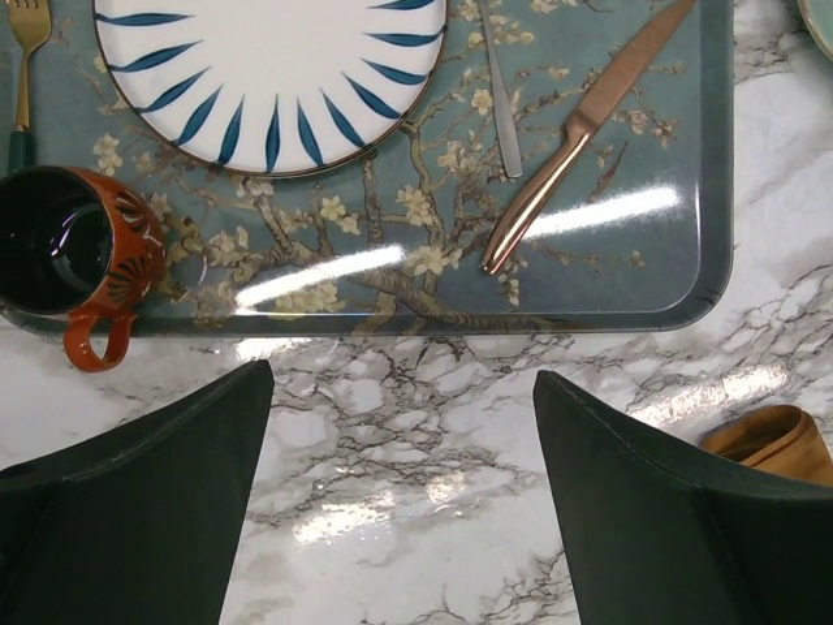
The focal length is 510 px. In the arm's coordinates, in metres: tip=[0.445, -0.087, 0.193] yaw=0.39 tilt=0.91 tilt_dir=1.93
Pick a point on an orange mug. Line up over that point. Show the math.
Orange mug: at (72, 248)
Spot straight below the gripper: (398, 357)
Error right in the picture ≈ -0.190 m
Error up in the picture ≈ 0.065 m
Picture right, in the arm's axes = (cos(yaw), sin(yaw)) = (cos(0.39), sin(0.39)) = (0.925, 0.380)
Picture up, in the arm's axes = (-sin(yaw), cos(yaw)) = (-0.380, 0.925)
Move = error right × picture right + error up × picture up = -0.190 × (0.925, 0.380) + 0.065 × (-0.380, 0.925) = (-0.200, -0.012) m
New position = tip + move = (0.445, -0.087) + (-0.200, -0.012) = (0.245, -0.099) m
Length of the move = √((-0.200)² + (-0.012)²) = 0.200 m
Lined up already (within 0.02 m)? 0.200 ≥ 0.02, so no
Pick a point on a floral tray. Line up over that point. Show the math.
Floral tray: at (391, 280)
Spot straight below the gripper: (398, 357)
Error right in the picture ≈ -0.004 m
Error up in the picture ≈ 0.047 m
Picture right, in the arm's axes = (cos(yaw), sin(yaw)) = (cos(0.39), sin(0.39)) = (0.925, 0.380)
Picture up, in the arm's axes = (-sin(yaw), cos(yaw)) = (-0.380, 0.925)
Move = error right × picture right + error up × picture up = -0.004 × (0.925, 0.380) + 0.047 × (-0.380, 0.925) = (-0.022, 0.042) m
New position = tip + move = (0.445, -0.087) + (-0.022, 0.042) = (0.423, -0.045) m
Length of the move = √((-0.022)² + 0.042²) = 0.047 m
Lined up already (within 0.02 m)? 0.047 ≥ 0.02, so no
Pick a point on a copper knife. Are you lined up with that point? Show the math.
Copper knife: at (586, 130)
Spot straight below the gripper: (398, 357)
Error right in the picture ≈ 0.116 m
Error up in the picture ≈ 0.139 m
Picture right, in the arm's axes = (cos(yaw), sin(yaw)) = (cos(0.39), sin(0.39)) = (0.925, 0.380)
Picture up, in the arm's axes = (-sin(yaw), cos(yaw)) = (-0.380, 0.925)
Move = error right × picture right + error up × picture up = 0.116 × (0.925, 0.380) + 0.139 × (-0.380, 0.925) = (0.054, 0.173) m
New position = tip + move = (0.445, -0.087) + (0.054, 0.173) = (0.499, 0.086) m
Length of the move = √(0.054² + 0.173²) = 0.181 m
Lined up (within 0.02 m)? 0.181 ≥ 0.02, so no
